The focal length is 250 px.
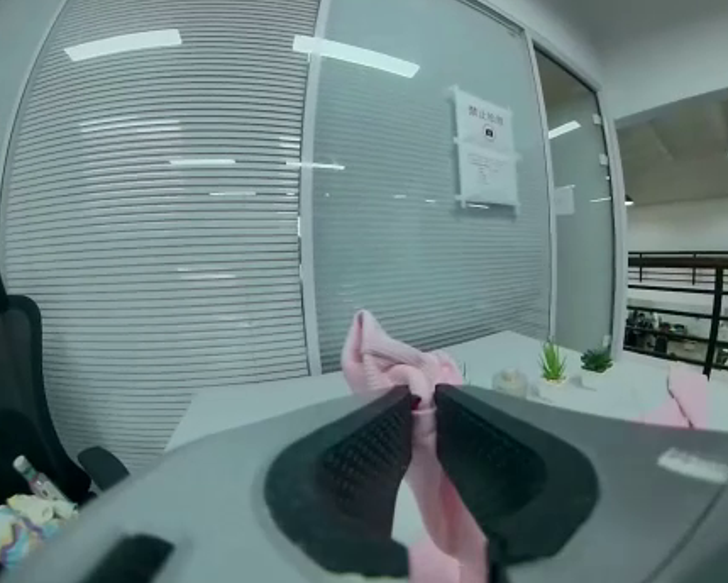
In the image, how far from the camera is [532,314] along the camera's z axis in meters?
1.02

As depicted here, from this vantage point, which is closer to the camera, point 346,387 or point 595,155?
point 346,387

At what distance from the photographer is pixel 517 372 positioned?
0.42 m

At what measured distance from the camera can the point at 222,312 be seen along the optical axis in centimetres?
68.1

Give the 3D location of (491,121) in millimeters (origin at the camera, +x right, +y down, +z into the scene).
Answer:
(506, -704, 824)

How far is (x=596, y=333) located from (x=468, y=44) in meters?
1.99

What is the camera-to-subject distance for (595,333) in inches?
53.95

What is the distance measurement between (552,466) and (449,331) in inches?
35.30

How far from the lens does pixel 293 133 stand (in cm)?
66.1

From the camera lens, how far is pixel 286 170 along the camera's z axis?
674mm

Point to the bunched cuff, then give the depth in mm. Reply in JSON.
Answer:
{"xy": [383, 365], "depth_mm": 129}

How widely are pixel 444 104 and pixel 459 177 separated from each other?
0.30 m

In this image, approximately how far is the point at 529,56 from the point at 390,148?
112.0cm

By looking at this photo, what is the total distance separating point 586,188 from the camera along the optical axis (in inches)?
47.28

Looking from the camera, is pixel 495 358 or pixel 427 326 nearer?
pixel 495 358

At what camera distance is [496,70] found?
811 mm

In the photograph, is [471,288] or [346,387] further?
[471,288]

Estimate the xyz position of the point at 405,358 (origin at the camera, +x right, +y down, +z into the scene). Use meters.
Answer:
(0.020, 0.034, 0.127)
